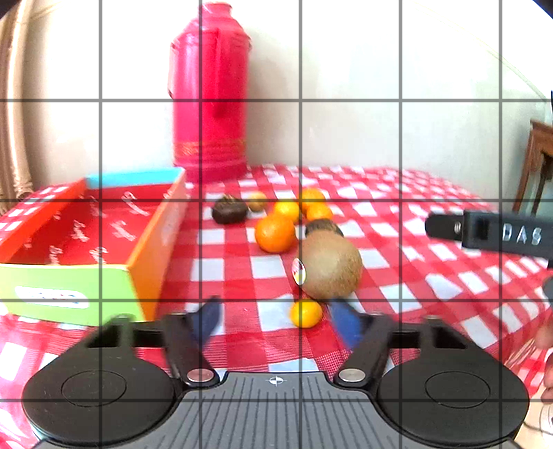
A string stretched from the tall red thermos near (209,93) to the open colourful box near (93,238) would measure 28.8 cm.
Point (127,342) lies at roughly 7.1 cm from the camera.
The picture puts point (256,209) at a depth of 34.4 cm.
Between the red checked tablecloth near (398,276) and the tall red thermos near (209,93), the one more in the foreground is the red checked tablecloth.
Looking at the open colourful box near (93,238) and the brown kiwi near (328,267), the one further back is the open colourful box.
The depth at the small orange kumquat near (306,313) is 17.3 cm.
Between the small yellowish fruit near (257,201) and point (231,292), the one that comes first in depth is point (231,292).
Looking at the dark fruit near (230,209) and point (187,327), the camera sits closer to point (187,327).
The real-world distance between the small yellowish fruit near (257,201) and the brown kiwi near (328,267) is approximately 18.1 cm.
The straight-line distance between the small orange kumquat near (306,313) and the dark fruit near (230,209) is 17.7 cm.
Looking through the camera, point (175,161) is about 45.0 cm away.
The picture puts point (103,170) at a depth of 52.4 cm.
